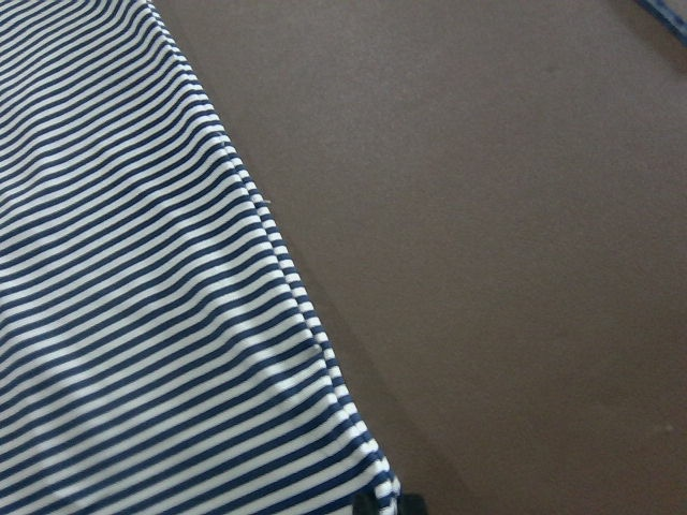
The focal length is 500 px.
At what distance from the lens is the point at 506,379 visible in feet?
0.527

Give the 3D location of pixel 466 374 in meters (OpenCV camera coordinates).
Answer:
(0.040, 0.039, 0.164)

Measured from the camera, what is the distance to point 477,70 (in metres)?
0.194

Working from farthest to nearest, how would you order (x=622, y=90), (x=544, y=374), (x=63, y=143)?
(x=63, y=143), (x=622, y=90), (x=544, y=374)

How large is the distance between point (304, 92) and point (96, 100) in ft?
0.345

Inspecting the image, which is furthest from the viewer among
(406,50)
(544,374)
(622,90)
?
(406,50)

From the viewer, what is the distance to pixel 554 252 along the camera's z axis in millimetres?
168

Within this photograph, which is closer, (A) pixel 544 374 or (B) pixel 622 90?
(A) pixel 544 374

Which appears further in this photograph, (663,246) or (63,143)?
(63,143)

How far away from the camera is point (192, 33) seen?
233 mm

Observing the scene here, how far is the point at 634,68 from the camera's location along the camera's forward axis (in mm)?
180

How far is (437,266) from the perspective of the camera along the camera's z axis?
0.176 m

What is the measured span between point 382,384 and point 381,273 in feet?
0.129

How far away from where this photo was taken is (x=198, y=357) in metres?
0.184

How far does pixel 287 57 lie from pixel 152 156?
73 millimetres

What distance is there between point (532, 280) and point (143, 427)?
5.81 inches

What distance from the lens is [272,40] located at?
0.724 ft

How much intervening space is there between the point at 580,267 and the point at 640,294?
0.77 inches

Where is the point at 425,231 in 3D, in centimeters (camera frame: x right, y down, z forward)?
(2.9, -0.9, 18.1)

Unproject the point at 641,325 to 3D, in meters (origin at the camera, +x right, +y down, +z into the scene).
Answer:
(0.093, 0.022, 0.156)

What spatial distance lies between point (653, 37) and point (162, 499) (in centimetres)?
24.1

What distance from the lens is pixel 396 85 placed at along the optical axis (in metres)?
0.200
